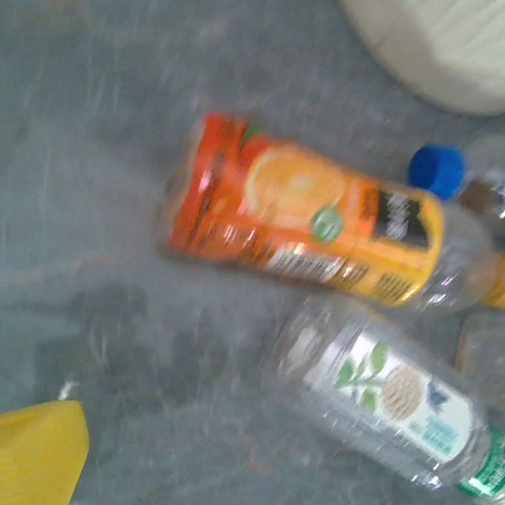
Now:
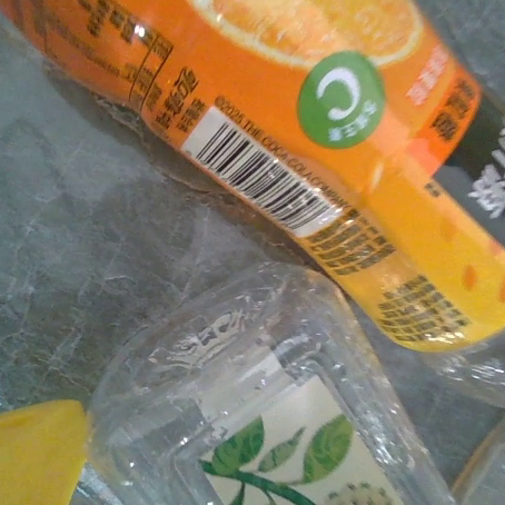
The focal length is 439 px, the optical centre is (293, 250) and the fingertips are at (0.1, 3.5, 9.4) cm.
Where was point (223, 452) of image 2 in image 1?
[339, 378]
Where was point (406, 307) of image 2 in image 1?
[385, 288]
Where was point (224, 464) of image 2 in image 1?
[341, 382]
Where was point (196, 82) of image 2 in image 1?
[269, 244]
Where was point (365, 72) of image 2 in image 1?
[330, 211]
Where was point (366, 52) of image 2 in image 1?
[327, 203]
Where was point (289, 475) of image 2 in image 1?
[368, 374]
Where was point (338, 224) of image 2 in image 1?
[341, 269]
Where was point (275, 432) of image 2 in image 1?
[355, 361]
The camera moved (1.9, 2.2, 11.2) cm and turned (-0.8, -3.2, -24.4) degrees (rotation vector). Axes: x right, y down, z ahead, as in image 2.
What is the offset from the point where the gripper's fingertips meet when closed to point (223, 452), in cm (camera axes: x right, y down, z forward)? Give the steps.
In image 1: (339, 378)
Lens distortion: small
With the camera's turn undone = (339, 378) rotated by (0.8, 3.2, 24.4) degrees = (307, 385)
Disparity in x = 307 - 223 = 84 px
Pixels from centre = 307 - 293 = 14 px
Depth = (focal length · move right - pixels from centre · move ahead) / disparity = (439 · 1.9 - 14 · 11.2) / 84 = (834.1 - 156.8) / 84 = 677.3 / 84 = 8.1 cm
Right of the camera = (x - centre x) · depth / focal length = (223 - 293) · 8.1 / 439 = -1.3 cm
Down from the camera = (y - centre y) · depth / focal length = (452 - 250) · 8.1 / 439 = 3.7 cm
Offset = (right, down, depth) - fingertips = (-1.3, 3.7, 8.1) - (0.1, 3.5, 9.4) = (-1.4, 0.2, -1.3) cm
Would the fingertips close on that exact spot? yes
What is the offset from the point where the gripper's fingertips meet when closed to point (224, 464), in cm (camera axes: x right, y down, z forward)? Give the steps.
In image 1: (341, 382)
Lens distortion: small
With the camera's turn undone = (341, 382) rotated by (0.8, 3.2, 24.4) degrees = (307, 389)
Disparity in x = 307 - 224 = 83 px
Pixels from centre = 307 - 293 = 14 px
Depth = (focal length · move right - pixels from centre · move ahead) / disparity = (439 · 1.9 - 14 · 11.2) / 83 = (834.1 - 156.8) / 83 = 677.3 / 83 = 8.2 cm
Right of the camera = (x - centre x) · depth / focal length = (224 - 293) · 8.2 / 439 = -1.3 cm
Down from the camera = (y - centre y) · depth / focal length = (464 - 250) · 8.2 / 439 = 4.0 cm
Offset = (right, down, depth) - fingertips = (-1.3, 4.0, 8.2) - (0.1, 3.5, 9.4) = (-1.4, 0.5, -1.2) cm
Would the fingertips close on that exact spot? yes
